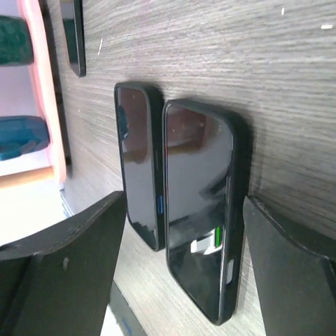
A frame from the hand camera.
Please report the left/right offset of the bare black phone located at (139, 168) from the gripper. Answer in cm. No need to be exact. Left by 4 cm
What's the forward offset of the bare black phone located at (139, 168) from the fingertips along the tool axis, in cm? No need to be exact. 8 cm
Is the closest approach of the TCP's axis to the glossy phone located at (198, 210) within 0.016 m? Nope
